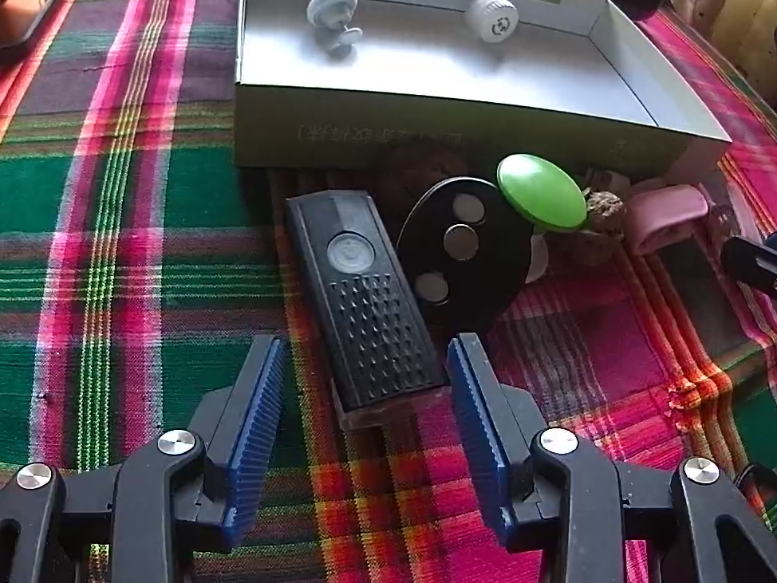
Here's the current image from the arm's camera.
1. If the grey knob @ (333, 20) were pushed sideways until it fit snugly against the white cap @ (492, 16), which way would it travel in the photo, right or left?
right
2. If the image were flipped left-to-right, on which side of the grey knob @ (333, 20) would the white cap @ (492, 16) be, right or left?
left
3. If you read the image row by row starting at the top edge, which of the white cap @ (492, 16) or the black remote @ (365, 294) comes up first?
the white cap
